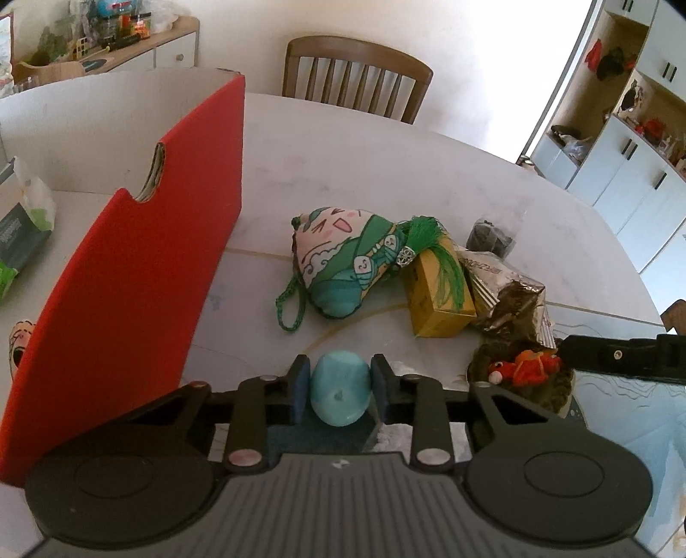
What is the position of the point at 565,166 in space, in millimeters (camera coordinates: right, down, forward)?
(1821, -957, 1980)

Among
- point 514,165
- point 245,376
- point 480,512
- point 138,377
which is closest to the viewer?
point 480,512

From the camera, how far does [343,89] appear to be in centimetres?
87.9

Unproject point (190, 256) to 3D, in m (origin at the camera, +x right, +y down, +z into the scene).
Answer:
(-0.071, -0.014, 0.142)

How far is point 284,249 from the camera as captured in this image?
0.715 feet

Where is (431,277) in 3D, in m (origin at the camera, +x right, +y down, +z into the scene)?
(0.055, -0.005, 0.187)

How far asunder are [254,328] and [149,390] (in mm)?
76

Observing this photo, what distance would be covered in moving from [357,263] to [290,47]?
86.7cm

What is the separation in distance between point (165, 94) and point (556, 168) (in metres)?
2.856

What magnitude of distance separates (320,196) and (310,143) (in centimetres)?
9.5

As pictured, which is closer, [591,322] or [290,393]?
[290,393]

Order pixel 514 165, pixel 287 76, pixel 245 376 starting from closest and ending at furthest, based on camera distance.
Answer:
pixel 245 376 < pixel 514 165 < pixel 287 76

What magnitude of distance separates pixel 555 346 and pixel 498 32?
109.8cm

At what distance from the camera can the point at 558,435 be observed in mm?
56

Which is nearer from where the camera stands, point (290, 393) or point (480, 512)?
point (480, 512)

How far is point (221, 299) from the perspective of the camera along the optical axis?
0.602 ft

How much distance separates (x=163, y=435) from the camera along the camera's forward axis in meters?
0.061

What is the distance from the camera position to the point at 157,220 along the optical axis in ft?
0.328

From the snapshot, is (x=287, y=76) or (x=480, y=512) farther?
(x=287, y=76)

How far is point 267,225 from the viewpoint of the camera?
0.230 metres

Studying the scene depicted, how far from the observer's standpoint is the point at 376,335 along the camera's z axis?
19.1cm

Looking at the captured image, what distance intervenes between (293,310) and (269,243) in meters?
0.057

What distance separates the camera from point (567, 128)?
206.3cm
